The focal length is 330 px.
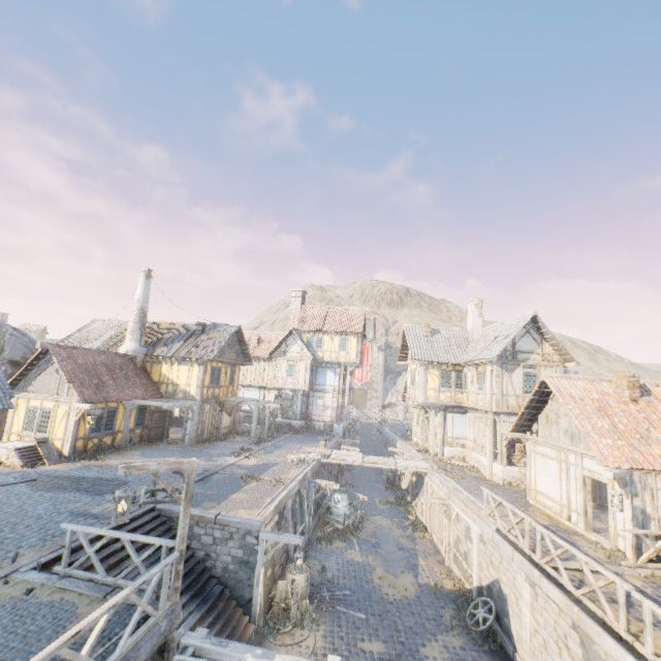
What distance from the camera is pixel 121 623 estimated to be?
21.3 feet

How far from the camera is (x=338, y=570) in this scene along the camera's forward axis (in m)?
14.7

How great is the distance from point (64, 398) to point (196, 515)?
11142 millimetres

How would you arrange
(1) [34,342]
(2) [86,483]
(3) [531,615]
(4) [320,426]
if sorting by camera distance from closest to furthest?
(3) [531,615], (2) [86,483], (1) [34,342], (4) [320,426]

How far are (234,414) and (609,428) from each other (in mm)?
24921

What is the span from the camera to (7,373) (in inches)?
834

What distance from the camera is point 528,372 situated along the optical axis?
19656mm

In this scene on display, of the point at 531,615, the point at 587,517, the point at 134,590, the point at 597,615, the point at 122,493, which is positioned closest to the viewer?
the point at 134,590

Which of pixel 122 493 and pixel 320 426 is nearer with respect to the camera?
pixel 122 493

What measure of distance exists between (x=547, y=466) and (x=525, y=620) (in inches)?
265

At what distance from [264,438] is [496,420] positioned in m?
17.0

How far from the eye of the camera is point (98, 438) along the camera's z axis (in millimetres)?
18609

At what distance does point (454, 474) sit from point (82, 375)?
2203 cm

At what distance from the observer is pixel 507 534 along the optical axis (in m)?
11.6

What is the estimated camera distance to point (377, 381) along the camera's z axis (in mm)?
66938

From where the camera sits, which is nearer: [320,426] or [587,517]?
[587,517]

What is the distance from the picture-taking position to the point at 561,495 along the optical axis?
13.9 meters

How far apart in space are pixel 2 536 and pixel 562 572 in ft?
50.7

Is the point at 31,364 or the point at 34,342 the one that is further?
the point at 34,342

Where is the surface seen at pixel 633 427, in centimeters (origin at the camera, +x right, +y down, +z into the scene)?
(1119, 356, 1220)

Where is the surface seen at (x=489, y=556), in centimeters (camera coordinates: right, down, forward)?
(601, 856, 1254)

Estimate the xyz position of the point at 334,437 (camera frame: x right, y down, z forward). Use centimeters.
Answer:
(32, 946, 2923)

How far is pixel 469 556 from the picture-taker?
14.1 meters
